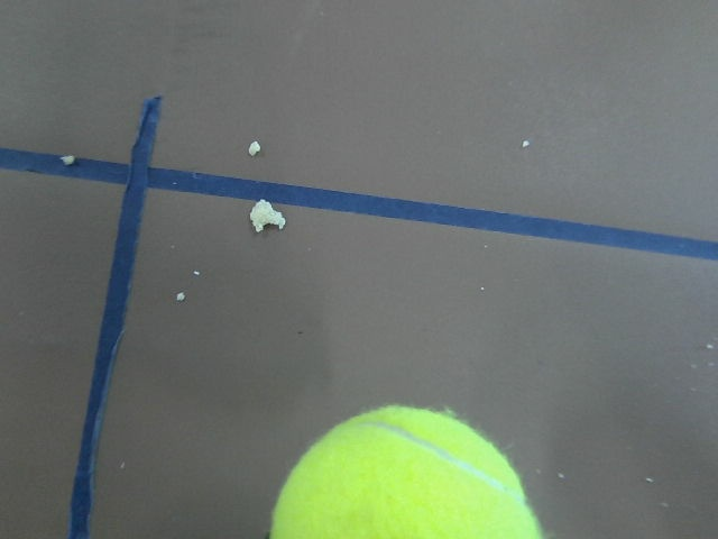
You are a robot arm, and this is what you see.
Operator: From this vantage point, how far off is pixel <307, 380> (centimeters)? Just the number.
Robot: 26.6
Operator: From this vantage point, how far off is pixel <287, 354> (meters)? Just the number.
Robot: 0.266
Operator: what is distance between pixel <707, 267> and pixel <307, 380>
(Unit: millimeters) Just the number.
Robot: 231
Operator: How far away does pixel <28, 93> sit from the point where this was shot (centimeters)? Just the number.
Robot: 27.0
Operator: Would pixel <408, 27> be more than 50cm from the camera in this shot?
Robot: No.
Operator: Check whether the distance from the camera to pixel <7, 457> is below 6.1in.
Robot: No.
